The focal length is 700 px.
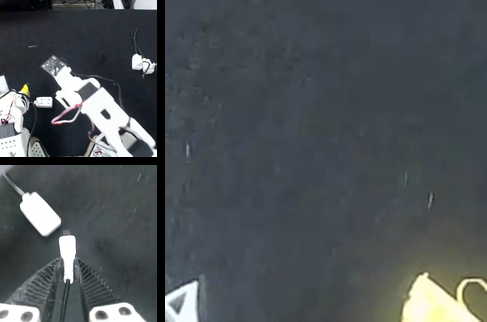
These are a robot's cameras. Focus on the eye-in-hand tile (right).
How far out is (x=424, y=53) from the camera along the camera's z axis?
22.8cm

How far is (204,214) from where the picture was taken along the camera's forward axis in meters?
0.188

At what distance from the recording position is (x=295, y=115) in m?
0.208

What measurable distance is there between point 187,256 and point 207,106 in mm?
47

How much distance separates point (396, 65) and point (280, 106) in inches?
1.60

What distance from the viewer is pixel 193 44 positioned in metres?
0.213

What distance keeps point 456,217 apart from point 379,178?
0.024m

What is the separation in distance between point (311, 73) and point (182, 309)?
119 mm

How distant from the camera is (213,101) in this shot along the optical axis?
20.5 cm

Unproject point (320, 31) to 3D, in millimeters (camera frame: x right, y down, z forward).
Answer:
(-2, -40, 224)

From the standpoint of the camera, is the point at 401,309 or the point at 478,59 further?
the point at 478,59

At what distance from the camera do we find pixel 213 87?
0.207 m

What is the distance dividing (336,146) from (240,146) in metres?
0.028

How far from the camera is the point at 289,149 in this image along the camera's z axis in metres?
0.202

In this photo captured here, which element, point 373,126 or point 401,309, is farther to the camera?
point 373,126

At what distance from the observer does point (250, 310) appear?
178 millimetres

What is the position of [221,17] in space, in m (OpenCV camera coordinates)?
(-0.032, -0.044, 0.219)

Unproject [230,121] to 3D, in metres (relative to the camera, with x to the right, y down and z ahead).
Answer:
(-0.027, -0.011, 0.203)

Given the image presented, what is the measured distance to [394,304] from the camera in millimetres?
186
